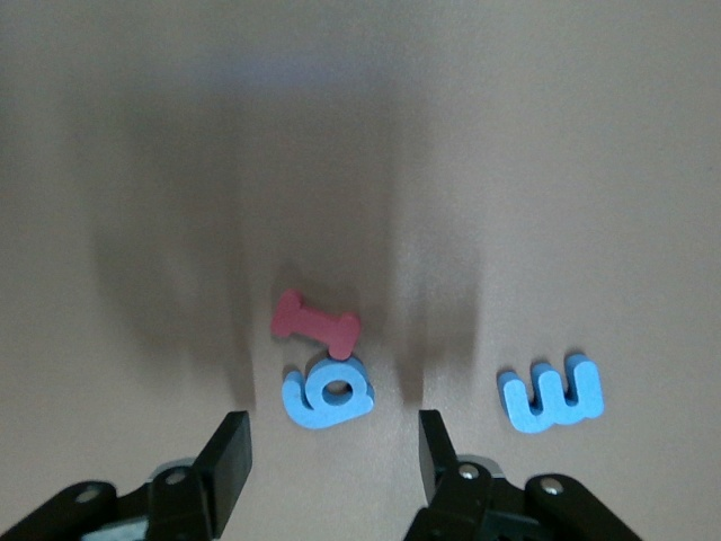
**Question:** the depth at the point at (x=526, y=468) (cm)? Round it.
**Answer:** 18

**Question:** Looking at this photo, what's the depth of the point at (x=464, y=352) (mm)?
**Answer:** 171

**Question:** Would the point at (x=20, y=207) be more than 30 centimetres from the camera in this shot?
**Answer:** No.

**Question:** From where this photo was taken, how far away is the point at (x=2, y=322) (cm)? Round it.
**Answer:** 17

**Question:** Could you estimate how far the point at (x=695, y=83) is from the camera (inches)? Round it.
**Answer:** 6

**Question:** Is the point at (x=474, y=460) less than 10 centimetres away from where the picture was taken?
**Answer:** No.

